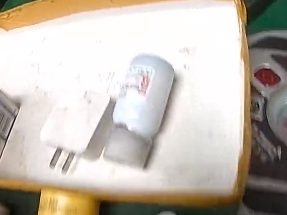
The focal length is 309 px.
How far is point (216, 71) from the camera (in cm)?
23.0
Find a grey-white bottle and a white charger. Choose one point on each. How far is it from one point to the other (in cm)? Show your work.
Grey-white bottle: at (139, 104), depth ≈ 20.4 cm
White charger: at (74, 126), depth ≈ 22.2 cm
Gap in the image plane ≈ 4.8 cm
Depth gap = 22.2 - 20.4 = 1.8 cm
Distance = sqrt(gap in the image plane^2 + depth gap^2) = sqrt(4.8^2 + 1.8^2) = 5.1 cm
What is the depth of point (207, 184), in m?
0.197
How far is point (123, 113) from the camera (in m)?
0.205
